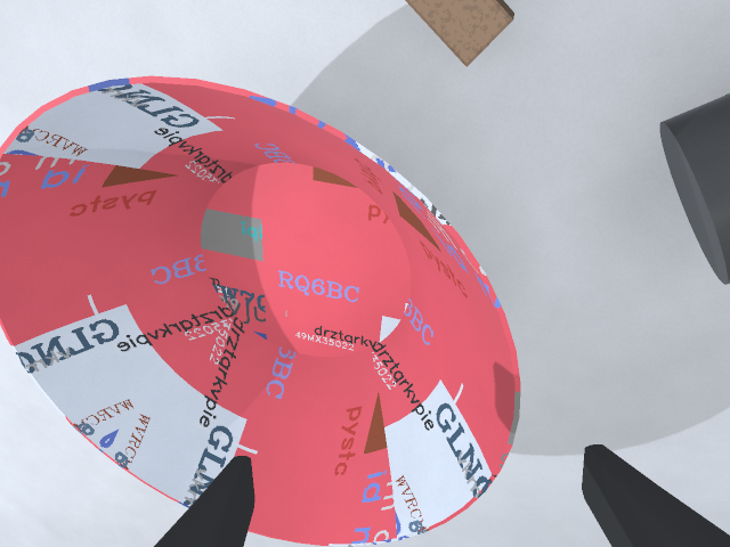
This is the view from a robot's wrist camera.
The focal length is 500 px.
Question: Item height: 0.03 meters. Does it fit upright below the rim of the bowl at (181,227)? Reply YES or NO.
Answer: YES

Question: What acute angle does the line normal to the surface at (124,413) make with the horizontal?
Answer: Around 30°

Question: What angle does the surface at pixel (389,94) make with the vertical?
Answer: Around 90°

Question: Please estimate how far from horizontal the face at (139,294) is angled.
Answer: Around 56°

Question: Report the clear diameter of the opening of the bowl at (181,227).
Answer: Around 0.17 meters

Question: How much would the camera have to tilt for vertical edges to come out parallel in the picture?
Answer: Around 55°

